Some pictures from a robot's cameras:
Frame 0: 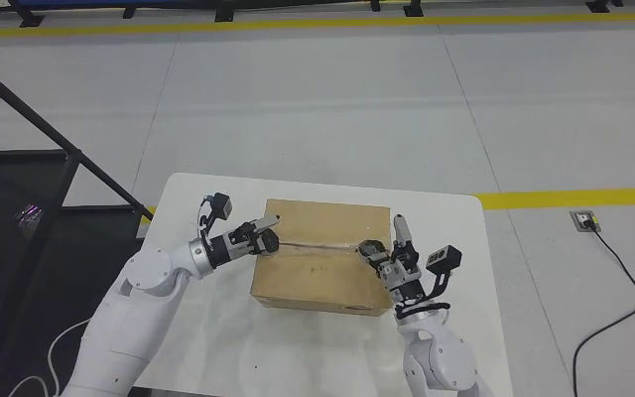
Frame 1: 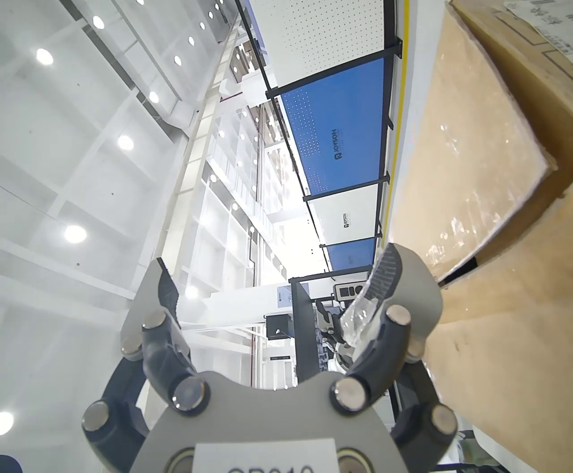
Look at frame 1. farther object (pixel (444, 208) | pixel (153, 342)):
pixel (444, 208)
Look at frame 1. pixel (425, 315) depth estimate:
7.8 cm
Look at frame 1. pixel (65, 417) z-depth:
227.6 cm
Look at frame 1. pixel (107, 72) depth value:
322.3 cm
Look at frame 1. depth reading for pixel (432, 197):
17.7 cm
